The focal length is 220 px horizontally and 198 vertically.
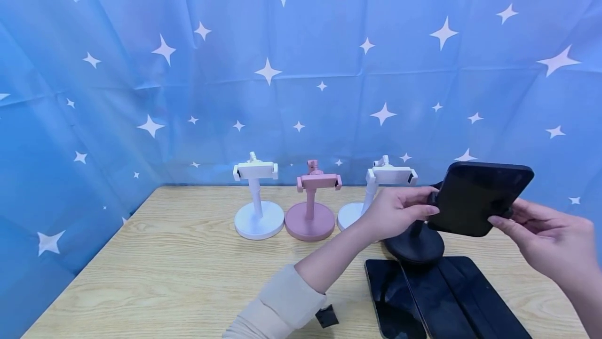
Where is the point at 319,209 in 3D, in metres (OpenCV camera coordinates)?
(0.063, 0.115, 0.572)

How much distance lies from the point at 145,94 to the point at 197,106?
0.117 metres

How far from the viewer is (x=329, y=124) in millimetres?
578

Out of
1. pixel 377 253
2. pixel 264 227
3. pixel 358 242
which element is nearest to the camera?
pixel 358 242

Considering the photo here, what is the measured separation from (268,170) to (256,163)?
25 mm

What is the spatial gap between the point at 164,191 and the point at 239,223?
1.030ft

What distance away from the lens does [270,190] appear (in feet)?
2.219

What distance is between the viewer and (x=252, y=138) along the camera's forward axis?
2.022 feet

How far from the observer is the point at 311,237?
499 millimetres

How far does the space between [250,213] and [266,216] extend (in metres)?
0.040

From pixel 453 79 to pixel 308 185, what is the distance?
1.462 ft

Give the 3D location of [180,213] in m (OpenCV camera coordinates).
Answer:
(-0.304, 0.130, 0.592)

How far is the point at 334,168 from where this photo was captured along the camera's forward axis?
65.2cm

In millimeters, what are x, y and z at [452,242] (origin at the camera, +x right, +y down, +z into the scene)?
(353, 181, 496)

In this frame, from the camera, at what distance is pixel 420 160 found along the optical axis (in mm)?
633

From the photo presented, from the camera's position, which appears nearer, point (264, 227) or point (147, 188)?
point (264, 227)

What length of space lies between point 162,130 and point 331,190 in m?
0.503

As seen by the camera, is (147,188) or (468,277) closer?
(468,277)

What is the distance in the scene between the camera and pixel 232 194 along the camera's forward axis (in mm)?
660

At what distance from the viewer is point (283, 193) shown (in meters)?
0.677

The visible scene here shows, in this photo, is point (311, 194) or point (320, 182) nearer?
point (320, 182)

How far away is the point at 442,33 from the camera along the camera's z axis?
457 mm

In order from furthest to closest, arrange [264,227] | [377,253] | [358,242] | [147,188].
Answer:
1. [147,188]
2. [264,227]
3. [377,253]
4. [358,242]
